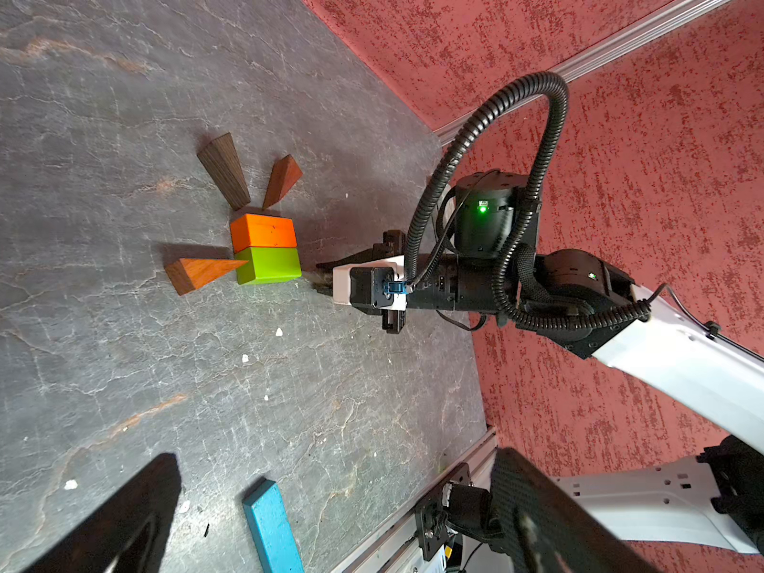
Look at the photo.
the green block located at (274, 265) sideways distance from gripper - 2.4 inches to the left
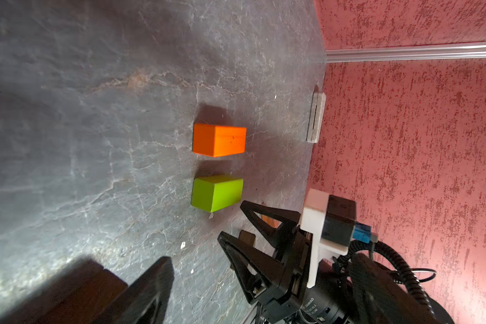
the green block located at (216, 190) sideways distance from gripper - 1.9 inches to the left
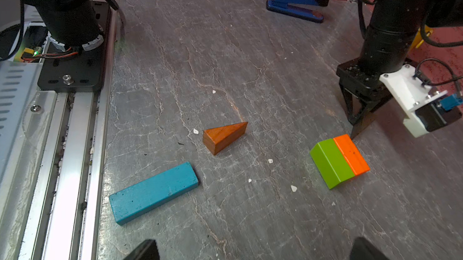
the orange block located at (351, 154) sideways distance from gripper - 5.7 inches to the right
